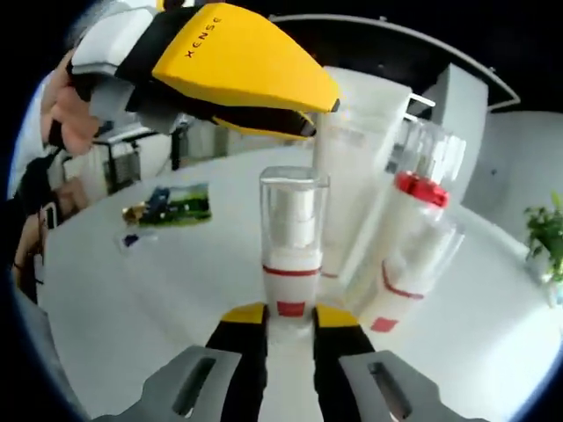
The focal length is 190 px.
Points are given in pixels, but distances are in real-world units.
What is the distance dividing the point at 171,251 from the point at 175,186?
20.8 centimetres

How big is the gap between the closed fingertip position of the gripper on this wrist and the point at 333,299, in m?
0.05

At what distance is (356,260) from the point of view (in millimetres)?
146

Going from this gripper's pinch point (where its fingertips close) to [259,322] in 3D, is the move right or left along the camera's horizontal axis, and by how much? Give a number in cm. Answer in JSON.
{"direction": "left", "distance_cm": 2.8}

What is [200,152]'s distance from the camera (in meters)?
2.85

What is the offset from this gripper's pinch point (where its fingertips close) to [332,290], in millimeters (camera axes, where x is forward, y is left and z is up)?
(32, -25, -9)

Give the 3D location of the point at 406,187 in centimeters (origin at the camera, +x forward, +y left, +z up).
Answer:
(9.8, -7.0, 2.0)

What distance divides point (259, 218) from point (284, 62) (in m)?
0.25

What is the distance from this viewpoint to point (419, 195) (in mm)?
93

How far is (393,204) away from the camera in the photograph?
4.19 inches

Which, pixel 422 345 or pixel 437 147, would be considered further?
pixel 422 345

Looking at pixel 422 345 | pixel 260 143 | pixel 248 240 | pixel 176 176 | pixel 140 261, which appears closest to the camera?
pixel 422 345

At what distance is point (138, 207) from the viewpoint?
238mm

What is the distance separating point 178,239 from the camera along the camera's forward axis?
0.20 m

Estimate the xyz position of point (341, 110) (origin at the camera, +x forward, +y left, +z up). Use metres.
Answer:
(0.100, -0.030, 0.069)

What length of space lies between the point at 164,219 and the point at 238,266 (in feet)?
0.47

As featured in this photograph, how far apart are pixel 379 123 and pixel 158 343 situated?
0.722 feet

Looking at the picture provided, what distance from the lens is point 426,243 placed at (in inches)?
2.69

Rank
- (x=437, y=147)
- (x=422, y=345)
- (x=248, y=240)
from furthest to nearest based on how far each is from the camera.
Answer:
(x=248, y=240) > (x=422, y=345) > (x=437, y=147)

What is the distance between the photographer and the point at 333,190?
119 mm

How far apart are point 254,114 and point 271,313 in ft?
0.34

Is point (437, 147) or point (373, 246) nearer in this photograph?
point (437, 147)

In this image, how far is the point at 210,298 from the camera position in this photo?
0.472 feet

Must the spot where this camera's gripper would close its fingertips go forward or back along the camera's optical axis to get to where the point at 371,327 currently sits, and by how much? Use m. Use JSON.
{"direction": "back", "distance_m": 0.036}

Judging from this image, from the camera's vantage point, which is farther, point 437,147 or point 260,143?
point 260,143

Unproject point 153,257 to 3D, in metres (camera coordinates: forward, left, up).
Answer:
(0.165, 0.158, -0.042)

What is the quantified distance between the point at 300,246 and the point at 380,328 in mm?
74
